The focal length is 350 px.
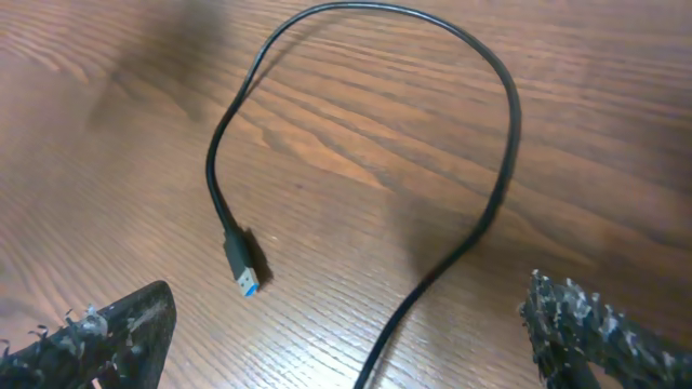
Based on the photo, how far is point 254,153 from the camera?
0.244 meters

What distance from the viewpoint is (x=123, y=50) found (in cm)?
34.8

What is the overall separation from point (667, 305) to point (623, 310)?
1.6cm

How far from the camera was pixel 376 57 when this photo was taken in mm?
234

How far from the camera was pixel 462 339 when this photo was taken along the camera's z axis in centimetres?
16.3

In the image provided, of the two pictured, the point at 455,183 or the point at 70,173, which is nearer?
the point at 455,183

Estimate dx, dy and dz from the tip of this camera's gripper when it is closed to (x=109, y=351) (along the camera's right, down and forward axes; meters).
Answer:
(-0.046, -0.004, -0.027)

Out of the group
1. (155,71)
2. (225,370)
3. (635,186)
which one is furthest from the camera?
(155,71)

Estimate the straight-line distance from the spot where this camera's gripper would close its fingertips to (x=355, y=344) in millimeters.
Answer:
94

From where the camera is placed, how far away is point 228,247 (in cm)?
21.6

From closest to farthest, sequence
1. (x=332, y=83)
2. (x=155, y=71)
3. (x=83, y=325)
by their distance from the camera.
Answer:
(x=83, y=325), (x=332, y=83), (x=155, y=71)

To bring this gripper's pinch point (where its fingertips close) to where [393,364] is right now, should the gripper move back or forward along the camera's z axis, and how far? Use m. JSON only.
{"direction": "forward", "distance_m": 0.075}

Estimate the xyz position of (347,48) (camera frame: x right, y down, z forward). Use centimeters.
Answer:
(0.3, -10.2, 24.6)

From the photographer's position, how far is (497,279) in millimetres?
166

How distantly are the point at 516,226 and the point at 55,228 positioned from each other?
0.349 metres

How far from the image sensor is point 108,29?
372mm

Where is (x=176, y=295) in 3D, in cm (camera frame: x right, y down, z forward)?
(-10.8, 6.7, 22.7)

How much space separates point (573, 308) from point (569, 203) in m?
0.105

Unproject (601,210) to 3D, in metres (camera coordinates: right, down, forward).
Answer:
(0.120, 0.008, 0.161)

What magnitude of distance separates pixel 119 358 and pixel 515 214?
0.168m

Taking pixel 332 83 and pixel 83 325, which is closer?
pixel 83 325

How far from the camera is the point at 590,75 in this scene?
0.600 feet

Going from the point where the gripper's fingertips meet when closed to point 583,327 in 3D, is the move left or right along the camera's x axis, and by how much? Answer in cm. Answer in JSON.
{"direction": "right", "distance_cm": 5.2}

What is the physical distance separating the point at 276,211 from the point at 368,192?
0.198 feet

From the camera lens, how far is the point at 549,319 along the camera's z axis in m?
0.085

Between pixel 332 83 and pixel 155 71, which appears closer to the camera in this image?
pixel 332 83

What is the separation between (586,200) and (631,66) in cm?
7.7
